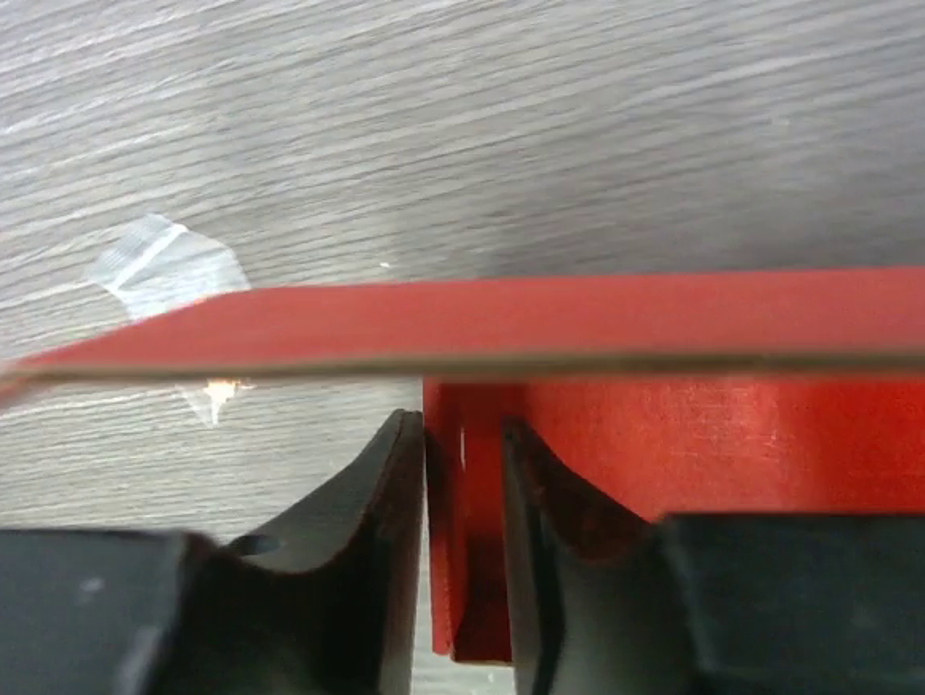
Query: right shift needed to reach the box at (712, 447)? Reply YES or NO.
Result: YES.
